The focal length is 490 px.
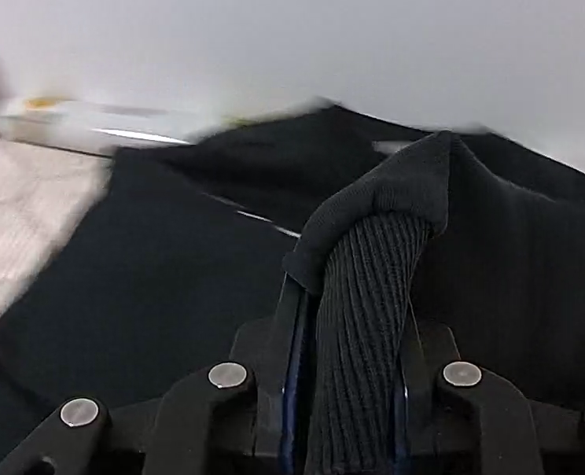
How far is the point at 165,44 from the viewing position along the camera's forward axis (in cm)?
43.7

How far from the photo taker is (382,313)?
0.312 feet

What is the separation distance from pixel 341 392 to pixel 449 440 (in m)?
0.02

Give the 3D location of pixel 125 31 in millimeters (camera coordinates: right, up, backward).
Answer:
(-173, 200, -435)

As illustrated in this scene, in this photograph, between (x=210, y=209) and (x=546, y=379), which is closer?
(x=546, y=379)

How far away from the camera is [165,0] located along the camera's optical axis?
40.5 centimetres

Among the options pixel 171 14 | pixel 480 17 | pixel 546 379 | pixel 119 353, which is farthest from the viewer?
pixel 171 14

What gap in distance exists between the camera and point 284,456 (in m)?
0.07

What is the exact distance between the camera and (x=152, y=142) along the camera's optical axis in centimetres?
45.4

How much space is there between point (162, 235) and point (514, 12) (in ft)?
1.15

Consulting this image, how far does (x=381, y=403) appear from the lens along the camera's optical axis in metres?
0.08

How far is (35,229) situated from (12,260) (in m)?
0.04

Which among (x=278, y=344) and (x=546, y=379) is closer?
(x=278, y=344)

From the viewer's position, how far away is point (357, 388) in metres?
0.09

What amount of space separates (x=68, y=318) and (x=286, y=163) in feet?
0.73

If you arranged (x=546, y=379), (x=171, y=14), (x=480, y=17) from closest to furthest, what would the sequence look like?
(x=546, y=379) < (x=480, y=17) < (x=171, y=14)

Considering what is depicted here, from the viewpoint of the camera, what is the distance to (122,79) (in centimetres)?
47.2

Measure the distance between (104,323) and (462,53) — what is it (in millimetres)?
367

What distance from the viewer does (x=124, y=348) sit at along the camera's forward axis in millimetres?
316

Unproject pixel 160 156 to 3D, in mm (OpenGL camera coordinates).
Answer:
(-122, 71, -429)

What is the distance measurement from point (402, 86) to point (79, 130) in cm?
33.3

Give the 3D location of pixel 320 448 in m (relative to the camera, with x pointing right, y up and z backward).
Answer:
(0.004, -0.038, -0.081)

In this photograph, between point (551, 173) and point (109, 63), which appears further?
point (109, 63)
